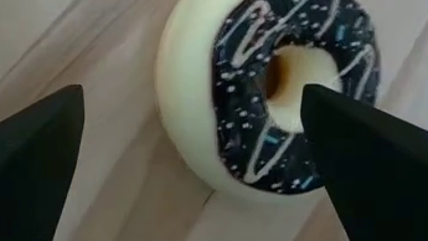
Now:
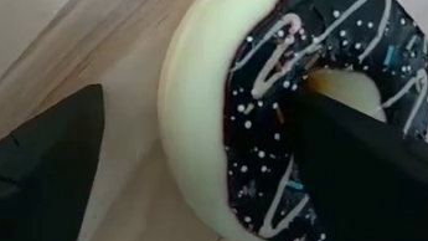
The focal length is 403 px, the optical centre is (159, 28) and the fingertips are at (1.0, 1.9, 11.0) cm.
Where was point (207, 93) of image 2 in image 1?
[197, 64]
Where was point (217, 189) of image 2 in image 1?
[209, 142]
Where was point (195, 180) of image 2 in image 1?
[189, 137]
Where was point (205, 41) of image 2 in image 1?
[193, 23]
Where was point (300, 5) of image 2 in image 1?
out of view
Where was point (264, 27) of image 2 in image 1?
[240, 11]
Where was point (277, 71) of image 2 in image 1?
[252, 45]
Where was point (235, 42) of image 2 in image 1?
[218, 23]
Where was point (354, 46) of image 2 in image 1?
[312, 25]
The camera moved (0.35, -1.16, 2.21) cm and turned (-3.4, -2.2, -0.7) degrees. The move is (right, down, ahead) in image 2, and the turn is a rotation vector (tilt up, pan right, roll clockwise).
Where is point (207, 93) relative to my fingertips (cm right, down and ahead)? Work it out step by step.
In image 1: (197, 64)
Lens distortion: small
Corrected for the turn = (197, 64) rotated by (3.4, 2.2, 0.7) degrees = (212, 41)
Parallax in y = 41 − 93 = -52 px
Pixels from centre = 41 − 28 = 13 px
Depth = (focal length × move down − pixels from centre × move ahead) / parallax = (403 × (-1.16) − 13 × 2.21) / (-52) = (-467.48 − 28.73) / (-52) = -496.21 / (-52) = 9.5 cm
Right of the camera = (x − centre x) × depth / focal length = (207 − 159) × 9.5 / 403 = 1.1 cm
Down from the camera = (y − centre y) × depth / focal length = (93 − 28) × 9.5 / 403 = 1.5 cm
From the fingertips = (right, down, depth) − fingertips = (1.1, 1.5, 9.5) − (1.0, 1.9, 11.0) = (0.1, -0.4, -1.5) cm
Between the fingers? yes
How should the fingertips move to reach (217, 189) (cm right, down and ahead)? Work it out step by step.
In image 1: (209, 142)
Lens distortion: small
Corrected for the turn = (209, 142) rotated by (3.4, 2.2, 0.7) degrees = (223, 118)
Parallax in y = 118 − 189 = -71 px
Pixels from centre = 118 − 28 = 90 px
Depth = (focal length × move down − pixels from centre × move ahead) / parallax = (403 × (-1.16) − 90 × 2.21) / (-71) = (-467.48 − 198.9) / (-71) = -666.38 / (-71) = 9.4 cm
Right of the camera = (x − centre x) × depth / focal length = (217 − 159) × 9.4 / 403 = 1.4 cm
Down from the camera = (y − centre y) × depth / focal length = (189 − 28) × 9.4 / 403 = 3.8 cm
From the fingertips = (right, down, depth) − fingertips = (1.4, 3.8, 9.4) − (1.0, 1.9, 11.0) = (0.4, 1.9, -1.6) cm
Between the fingers? maybe
